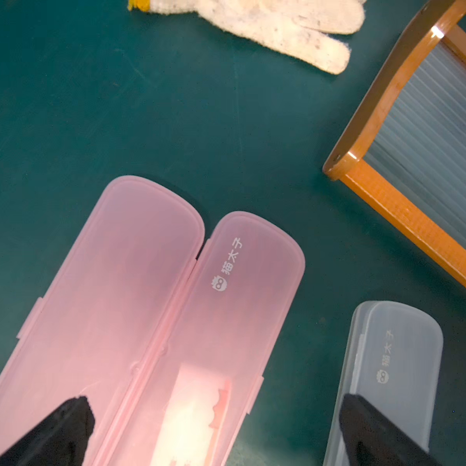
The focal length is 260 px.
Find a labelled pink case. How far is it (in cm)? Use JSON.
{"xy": [147, 334], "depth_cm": 17.8}
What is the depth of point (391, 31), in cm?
24.2
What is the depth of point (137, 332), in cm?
17.8
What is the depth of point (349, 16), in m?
0.230
